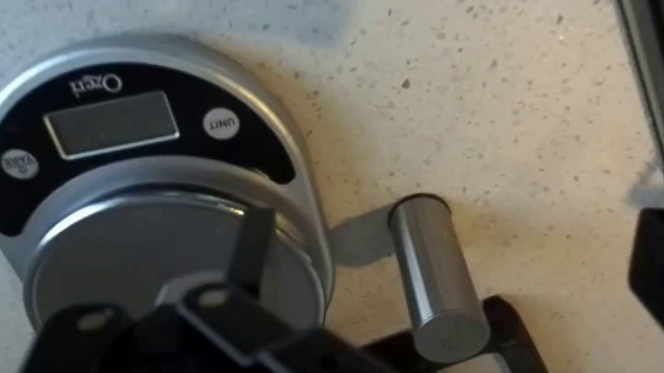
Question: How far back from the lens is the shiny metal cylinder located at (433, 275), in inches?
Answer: 12.1 in

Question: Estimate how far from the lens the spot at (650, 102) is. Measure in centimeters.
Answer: 31.2 cm

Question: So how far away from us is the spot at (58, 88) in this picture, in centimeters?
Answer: 27.0 cm

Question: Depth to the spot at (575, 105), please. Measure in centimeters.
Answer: 31.8 cm

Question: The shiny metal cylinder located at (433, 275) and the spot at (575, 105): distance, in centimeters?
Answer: 10.7 cm

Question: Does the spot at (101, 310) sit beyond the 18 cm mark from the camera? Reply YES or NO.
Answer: NO

